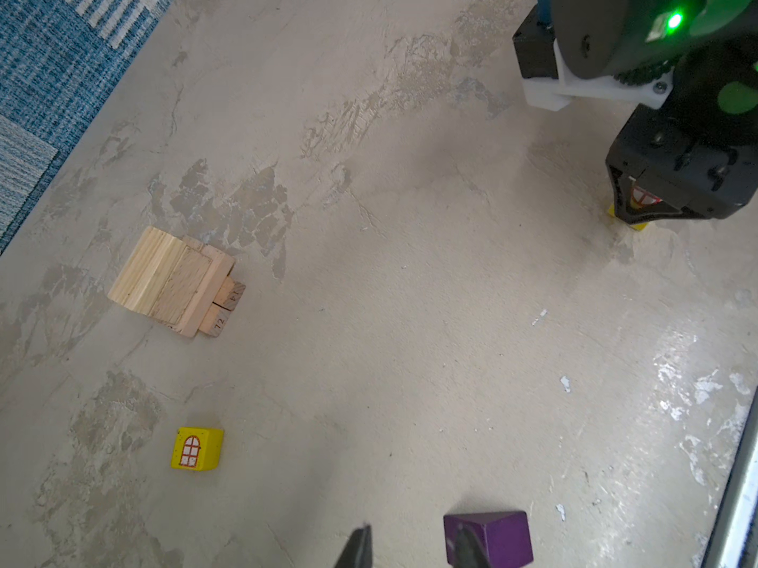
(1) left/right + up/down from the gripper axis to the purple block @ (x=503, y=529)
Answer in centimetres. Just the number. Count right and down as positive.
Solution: [6.0, 13.5]
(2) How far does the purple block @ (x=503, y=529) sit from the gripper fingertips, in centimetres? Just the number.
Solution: 17.1
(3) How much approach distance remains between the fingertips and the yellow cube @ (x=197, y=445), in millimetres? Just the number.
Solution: 150
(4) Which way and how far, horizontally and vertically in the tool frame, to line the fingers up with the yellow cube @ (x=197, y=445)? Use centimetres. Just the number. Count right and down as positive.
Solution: [-16.9, 13.2]
